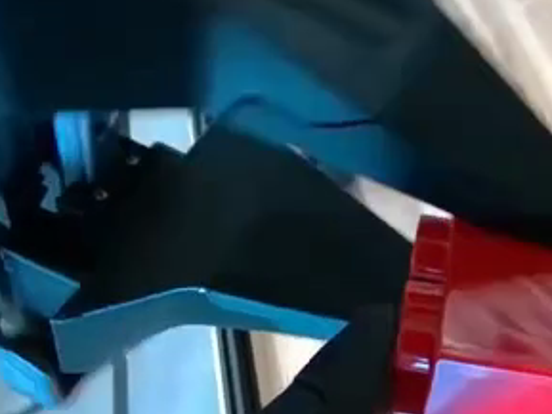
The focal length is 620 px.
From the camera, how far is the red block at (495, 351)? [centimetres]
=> 7.3 centimetres
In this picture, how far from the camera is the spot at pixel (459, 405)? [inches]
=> 3.1 inches
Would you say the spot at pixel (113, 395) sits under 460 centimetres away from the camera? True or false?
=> True
